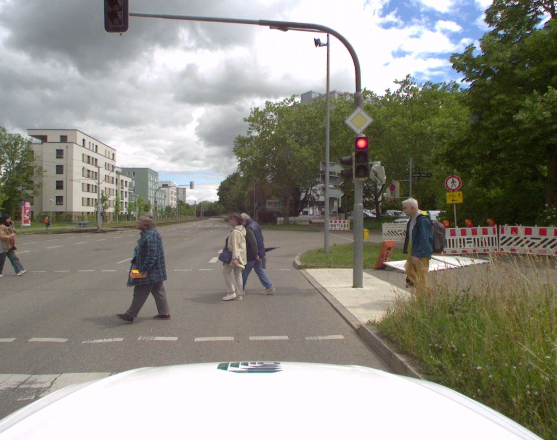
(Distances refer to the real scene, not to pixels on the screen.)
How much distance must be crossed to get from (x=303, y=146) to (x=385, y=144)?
12.9m

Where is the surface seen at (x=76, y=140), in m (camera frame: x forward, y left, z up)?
(69.68, 38.52, 14.86)

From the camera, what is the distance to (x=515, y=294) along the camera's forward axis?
3913 mm

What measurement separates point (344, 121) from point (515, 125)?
34.4 ft

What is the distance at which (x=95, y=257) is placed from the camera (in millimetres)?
14203

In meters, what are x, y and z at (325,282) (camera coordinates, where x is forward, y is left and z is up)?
(8.68, -0.99, -1.37)

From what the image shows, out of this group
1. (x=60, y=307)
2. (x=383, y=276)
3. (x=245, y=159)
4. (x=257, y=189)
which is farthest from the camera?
(x=257, y=189)

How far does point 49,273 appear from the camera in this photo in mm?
10152

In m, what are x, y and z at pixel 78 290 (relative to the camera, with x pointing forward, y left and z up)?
(7.89, 4.31, -1.50)

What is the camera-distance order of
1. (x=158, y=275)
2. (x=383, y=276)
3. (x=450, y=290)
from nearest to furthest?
(x=450, y=290) → (x=158, y=275) → (x=383, y=276)

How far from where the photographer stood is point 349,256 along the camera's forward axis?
1337 cm

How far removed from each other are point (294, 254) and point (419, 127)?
71.8 feet

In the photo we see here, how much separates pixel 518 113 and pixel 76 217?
66350 mm

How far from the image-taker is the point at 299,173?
40.6 meters

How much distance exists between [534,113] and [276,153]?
31124 millimetres

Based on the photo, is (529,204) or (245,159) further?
(245,159)

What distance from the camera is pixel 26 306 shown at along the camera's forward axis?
6.37m

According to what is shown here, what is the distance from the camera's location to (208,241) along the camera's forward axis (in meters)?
22.3

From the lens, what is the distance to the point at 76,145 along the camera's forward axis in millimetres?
69623

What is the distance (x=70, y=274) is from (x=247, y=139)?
3553 cm

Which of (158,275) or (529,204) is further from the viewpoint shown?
(529,204)

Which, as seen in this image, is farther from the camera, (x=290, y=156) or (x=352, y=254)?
(x=290, y=156)

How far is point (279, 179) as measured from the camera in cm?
4919
